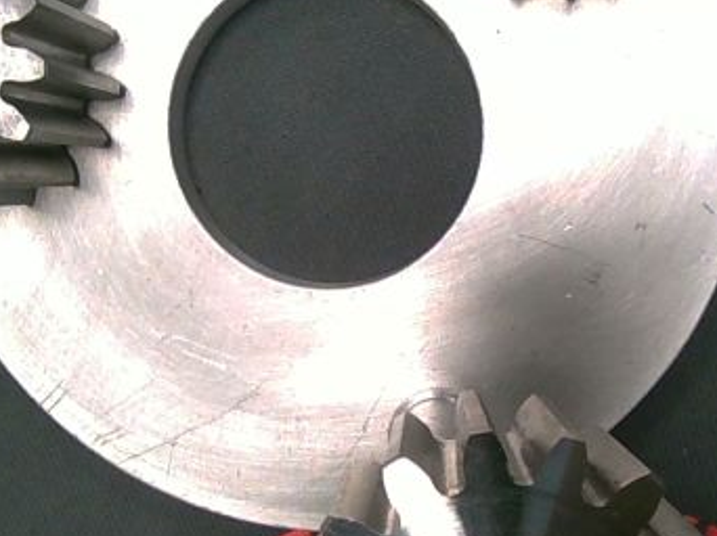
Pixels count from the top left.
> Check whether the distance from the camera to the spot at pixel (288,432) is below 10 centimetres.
no
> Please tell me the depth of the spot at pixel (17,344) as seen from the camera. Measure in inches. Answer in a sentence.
The spot at pixel (17,344) sits 5.6 inches from the camera.
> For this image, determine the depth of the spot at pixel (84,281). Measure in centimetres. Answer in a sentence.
From the lens, the spot at pixel (84,281) is about 14.0 centimetres away.
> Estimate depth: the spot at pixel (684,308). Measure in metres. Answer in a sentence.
Measured from the camera, the spot at pixel (684,308) is 0.131 metres away.
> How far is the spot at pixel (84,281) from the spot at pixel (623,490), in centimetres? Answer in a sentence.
Between the spot at pixel (84,281) and the spot at pixel (623,490), the distance is 9.9 centimetres.
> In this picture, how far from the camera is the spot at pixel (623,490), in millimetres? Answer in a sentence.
The z-distance from the camera to the spot at pixel (623,490) is 74 millimetres.
